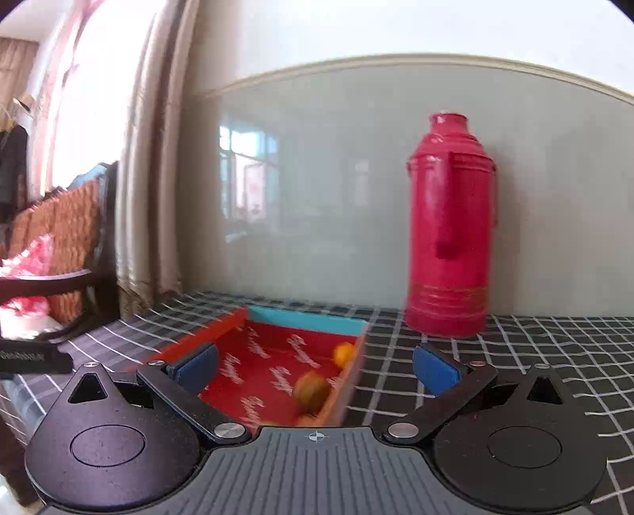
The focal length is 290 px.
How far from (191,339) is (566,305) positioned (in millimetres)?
679

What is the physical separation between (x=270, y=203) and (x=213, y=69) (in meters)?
0.466

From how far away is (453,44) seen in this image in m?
0.455

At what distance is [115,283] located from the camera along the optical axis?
2.279 ft

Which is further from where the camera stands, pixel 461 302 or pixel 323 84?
pixel 323 84

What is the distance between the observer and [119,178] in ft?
2.014

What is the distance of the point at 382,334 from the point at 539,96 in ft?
1.976

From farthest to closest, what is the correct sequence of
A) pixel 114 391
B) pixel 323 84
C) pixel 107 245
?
pixel 107 245 → pixel 323 84 → pixel 114 391

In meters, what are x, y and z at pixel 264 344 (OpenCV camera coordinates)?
(-0.070, 0.097, 0.391)

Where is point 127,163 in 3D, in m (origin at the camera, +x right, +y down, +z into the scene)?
(-0.476, -0.278, 0.600)

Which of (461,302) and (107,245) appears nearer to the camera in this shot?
(461,302)

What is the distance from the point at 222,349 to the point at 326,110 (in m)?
0.523

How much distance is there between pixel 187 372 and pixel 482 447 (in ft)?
0.301

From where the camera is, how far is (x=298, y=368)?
339 mm

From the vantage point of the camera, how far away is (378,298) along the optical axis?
0.597 m

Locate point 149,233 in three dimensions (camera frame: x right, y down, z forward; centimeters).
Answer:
(-41.2, -9.9, 65.0)

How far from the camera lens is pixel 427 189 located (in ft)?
1.311

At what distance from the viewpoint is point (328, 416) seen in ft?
0.599

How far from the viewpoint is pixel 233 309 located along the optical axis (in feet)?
1.845

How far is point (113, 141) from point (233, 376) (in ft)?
3.959

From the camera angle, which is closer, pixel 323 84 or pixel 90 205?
pixel 323 84

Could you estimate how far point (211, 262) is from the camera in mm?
732

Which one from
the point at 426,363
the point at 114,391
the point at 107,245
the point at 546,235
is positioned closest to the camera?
the point at 114,391
